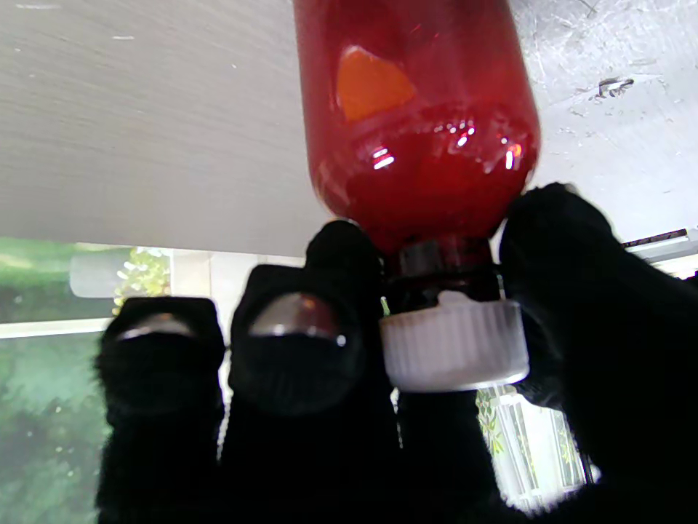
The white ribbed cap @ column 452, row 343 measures 2 centimetres across.
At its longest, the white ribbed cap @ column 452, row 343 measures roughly 3 centimetres.
